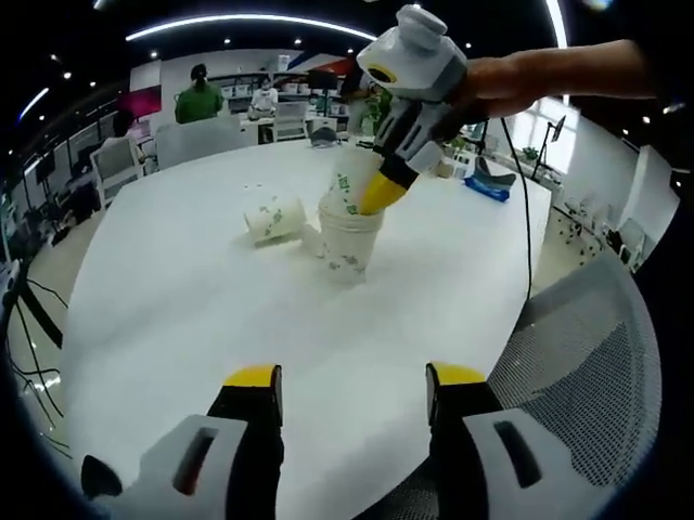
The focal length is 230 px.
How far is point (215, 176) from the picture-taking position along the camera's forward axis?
598 millimetres

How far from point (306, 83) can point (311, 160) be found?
5.005 metres

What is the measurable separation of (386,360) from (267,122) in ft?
9.996

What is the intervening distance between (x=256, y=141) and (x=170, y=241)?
263.6cm

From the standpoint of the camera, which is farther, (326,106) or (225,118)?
(326,106)

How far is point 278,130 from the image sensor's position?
2.482 metres

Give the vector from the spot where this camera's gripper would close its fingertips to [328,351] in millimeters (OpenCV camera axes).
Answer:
(-21, 39, 87)

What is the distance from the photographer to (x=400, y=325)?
0.804 ft

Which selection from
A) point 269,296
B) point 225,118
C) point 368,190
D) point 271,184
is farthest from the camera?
point 225,118

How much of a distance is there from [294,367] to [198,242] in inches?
10.95

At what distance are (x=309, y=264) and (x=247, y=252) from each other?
0.099 metres

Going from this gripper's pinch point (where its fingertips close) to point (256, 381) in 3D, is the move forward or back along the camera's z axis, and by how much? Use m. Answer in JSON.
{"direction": "back", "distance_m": 0.040}

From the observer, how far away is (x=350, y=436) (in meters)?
0.147

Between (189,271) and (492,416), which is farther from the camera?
(189,271)

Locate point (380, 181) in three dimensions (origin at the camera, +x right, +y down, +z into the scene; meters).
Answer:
(0.025, -0.071, 0.198)

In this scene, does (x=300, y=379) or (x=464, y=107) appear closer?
(x=464, y=107)

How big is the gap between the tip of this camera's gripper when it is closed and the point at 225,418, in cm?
8.1

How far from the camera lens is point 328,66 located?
4120 millimetres

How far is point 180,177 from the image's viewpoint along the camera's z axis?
60.9 cm

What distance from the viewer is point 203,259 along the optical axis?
0.967 ft

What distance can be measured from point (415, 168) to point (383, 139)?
0.059 m

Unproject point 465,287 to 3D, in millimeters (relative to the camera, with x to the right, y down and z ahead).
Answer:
(165, 40, 304)

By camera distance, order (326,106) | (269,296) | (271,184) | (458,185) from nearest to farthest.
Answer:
(269,296) → (271,184) → (458,185) → (326,106)

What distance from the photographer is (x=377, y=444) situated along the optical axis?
0.465 ft

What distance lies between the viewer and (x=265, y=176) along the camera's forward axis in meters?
0.596

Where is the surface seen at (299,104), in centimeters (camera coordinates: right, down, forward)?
(-68.8, -203.3, 244.7)

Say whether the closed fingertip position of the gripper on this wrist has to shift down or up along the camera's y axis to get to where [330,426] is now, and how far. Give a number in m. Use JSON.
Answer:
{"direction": "down", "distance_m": 0.087}
